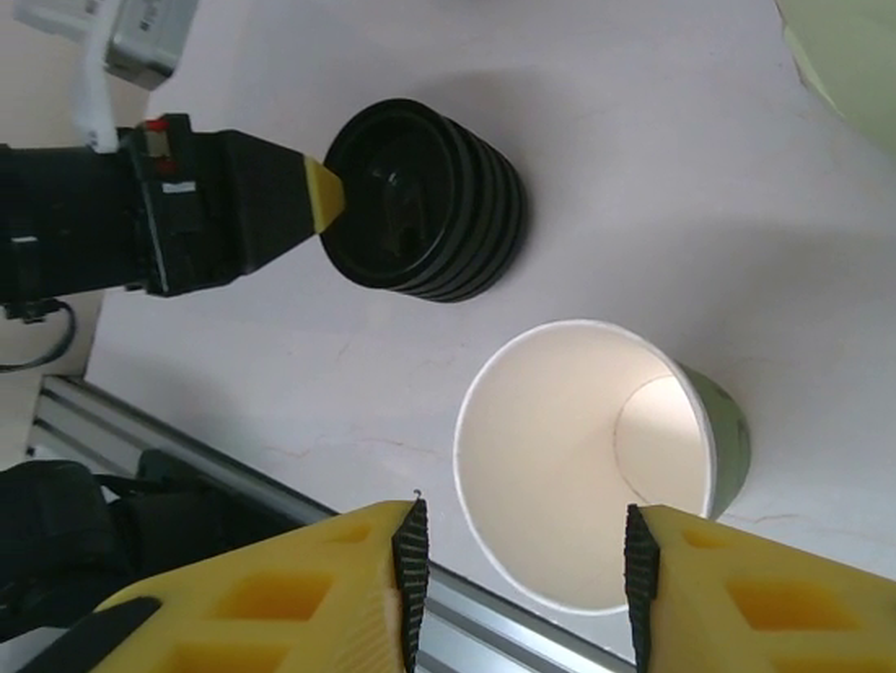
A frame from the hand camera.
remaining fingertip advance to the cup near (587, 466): 14.9 cm.
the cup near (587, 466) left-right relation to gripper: Right.
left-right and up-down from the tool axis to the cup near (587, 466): 2.7 cm right / 11.6 cm down.
